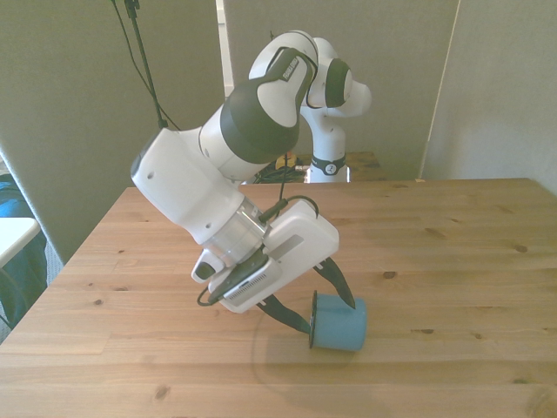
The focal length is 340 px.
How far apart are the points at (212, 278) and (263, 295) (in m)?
0.07
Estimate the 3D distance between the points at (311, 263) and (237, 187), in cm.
14.0
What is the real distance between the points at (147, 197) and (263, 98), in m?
0.18
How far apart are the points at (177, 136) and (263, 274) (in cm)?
20.9
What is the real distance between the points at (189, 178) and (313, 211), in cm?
15.3
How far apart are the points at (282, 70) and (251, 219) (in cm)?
21.5
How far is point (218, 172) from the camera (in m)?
0.42
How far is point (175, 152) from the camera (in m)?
0.39
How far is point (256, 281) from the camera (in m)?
0.47
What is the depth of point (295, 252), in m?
0.44
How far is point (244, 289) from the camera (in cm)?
48.1
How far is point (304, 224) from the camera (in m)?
0.42
